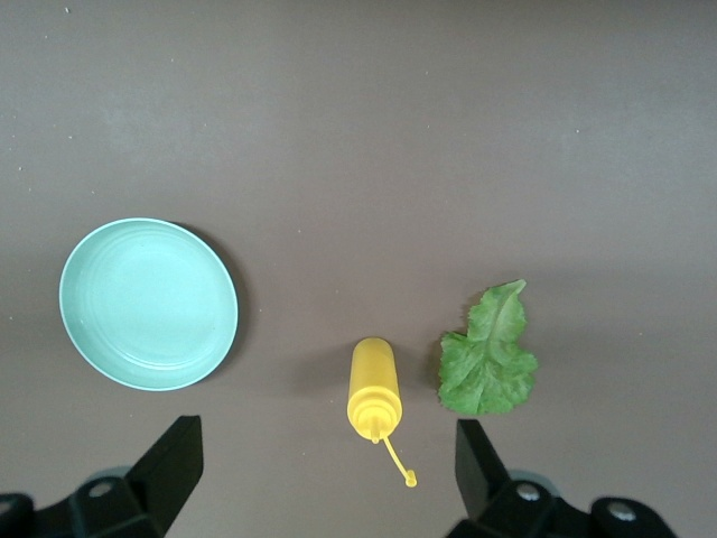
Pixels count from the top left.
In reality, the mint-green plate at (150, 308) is 20 cm wide.
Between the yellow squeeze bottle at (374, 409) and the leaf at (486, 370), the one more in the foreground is the yellow squeeze bottle.
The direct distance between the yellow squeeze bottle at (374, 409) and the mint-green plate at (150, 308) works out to 30 cm.
